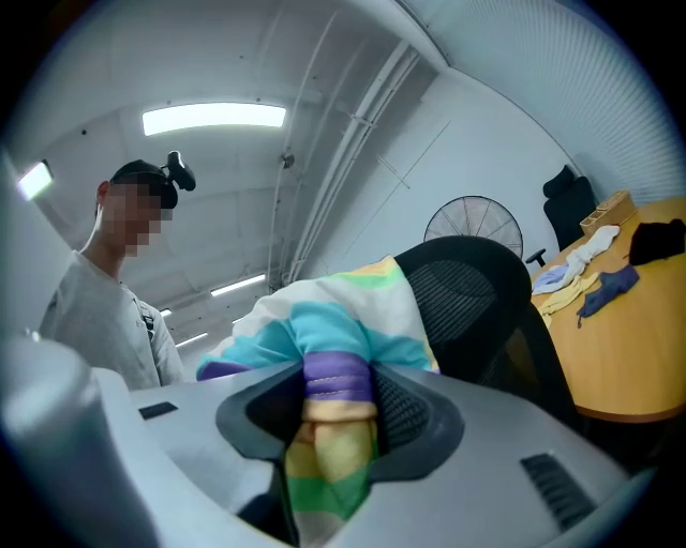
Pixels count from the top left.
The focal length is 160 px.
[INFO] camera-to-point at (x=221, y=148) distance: 1.50 meters
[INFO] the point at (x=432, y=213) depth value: 1.60 meters
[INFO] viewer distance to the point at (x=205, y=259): 2.83 meters
